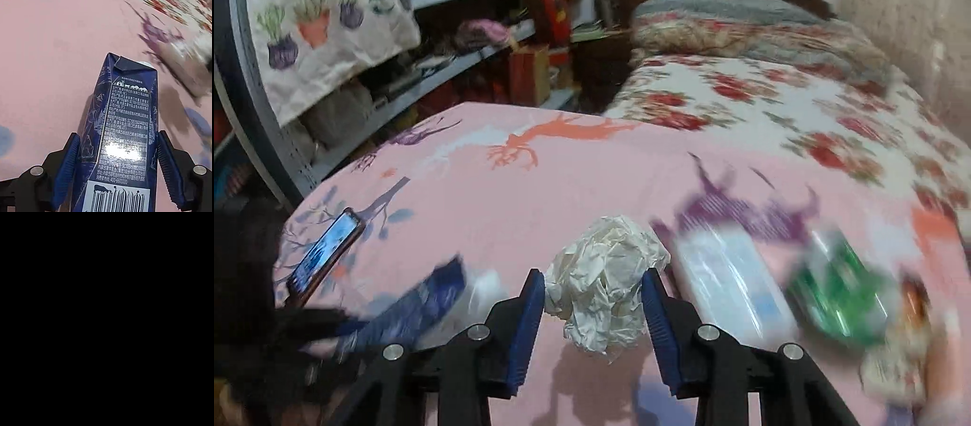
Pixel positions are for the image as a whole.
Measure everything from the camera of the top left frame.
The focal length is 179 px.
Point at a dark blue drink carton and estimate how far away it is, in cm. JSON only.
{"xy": [120, 140], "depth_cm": 9.8}
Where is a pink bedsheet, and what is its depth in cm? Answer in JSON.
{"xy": [7, 58], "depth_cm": 14.7}
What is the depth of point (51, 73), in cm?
16.6
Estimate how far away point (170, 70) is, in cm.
28.4
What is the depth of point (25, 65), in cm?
15.5
